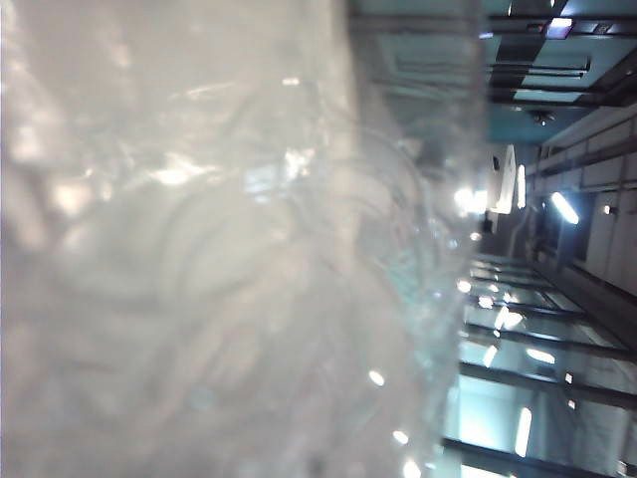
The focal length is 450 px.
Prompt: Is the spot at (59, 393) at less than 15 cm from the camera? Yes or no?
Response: no

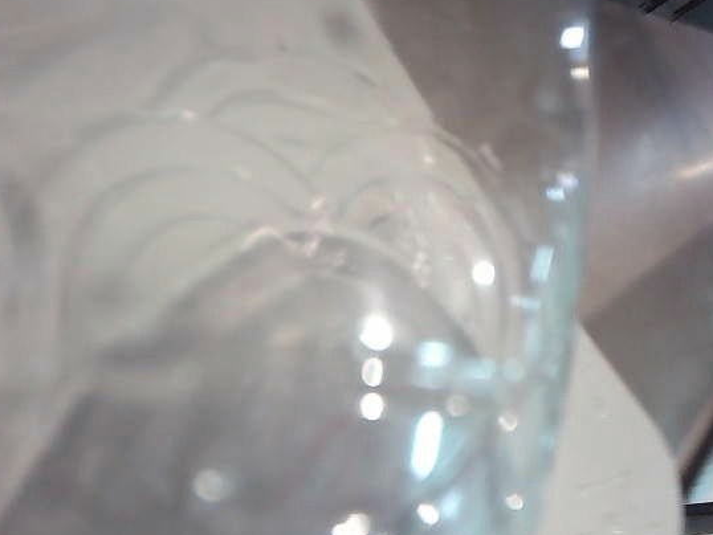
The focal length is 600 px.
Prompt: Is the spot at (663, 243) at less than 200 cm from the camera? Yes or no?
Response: no

